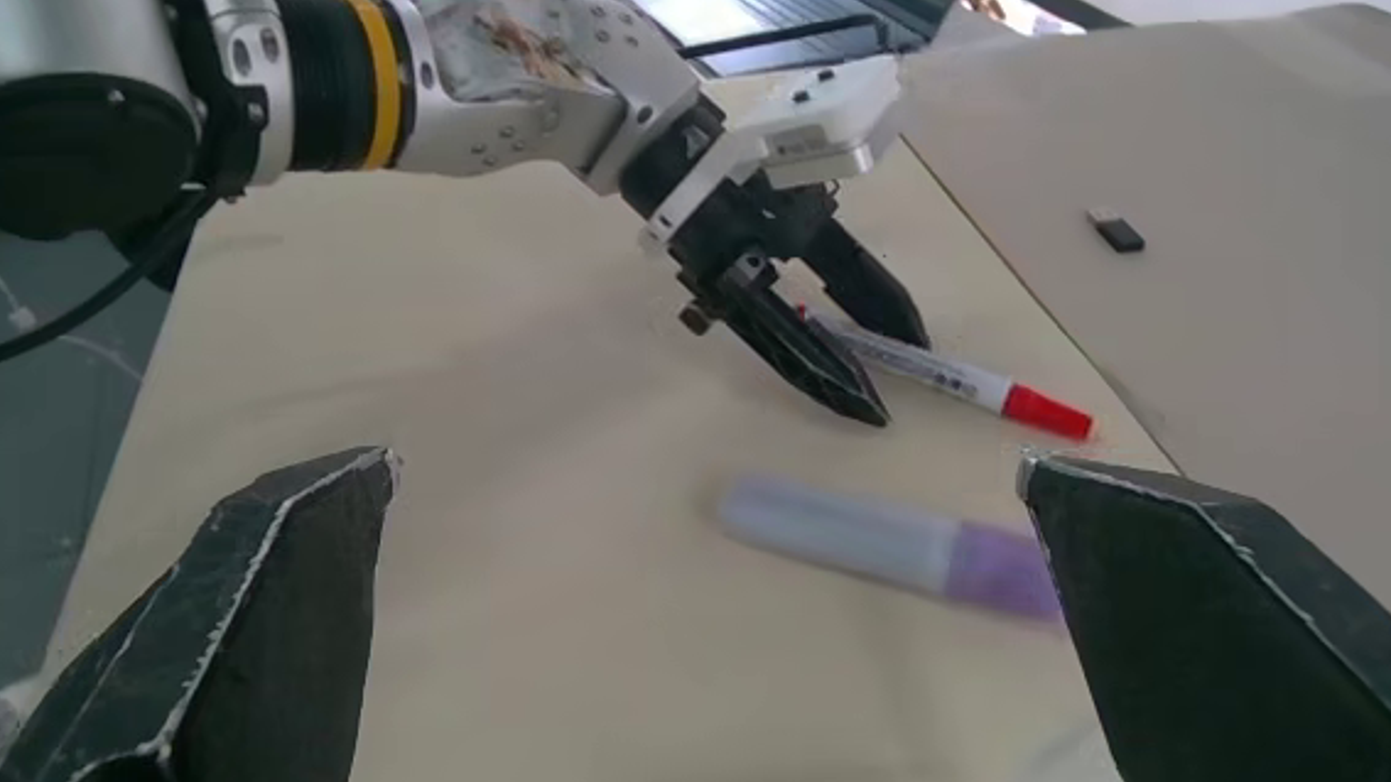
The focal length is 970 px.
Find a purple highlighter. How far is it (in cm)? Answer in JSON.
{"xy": [896, 545], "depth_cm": 31.4}
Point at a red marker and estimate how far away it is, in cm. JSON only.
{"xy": [1004, 398], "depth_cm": 36.8}
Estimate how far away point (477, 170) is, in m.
0.344
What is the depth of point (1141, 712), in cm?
8.1
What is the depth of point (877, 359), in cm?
39.5
